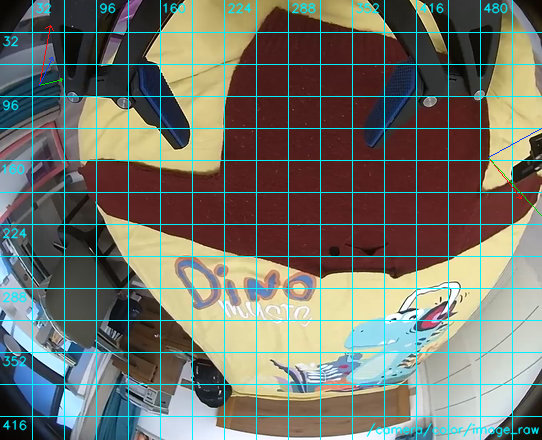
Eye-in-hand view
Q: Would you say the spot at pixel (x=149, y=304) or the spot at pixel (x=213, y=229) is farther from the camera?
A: The spot at pixel (x=149, y=304)
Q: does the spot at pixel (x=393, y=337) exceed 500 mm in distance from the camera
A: Yes
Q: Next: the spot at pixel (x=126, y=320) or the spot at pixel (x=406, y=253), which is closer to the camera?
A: The spot at pixel (x=406, y=253)
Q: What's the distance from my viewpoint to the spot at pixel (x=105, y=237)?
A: 1260 mm
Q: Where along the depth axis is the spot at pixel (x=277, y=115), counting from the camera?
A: 278 mm
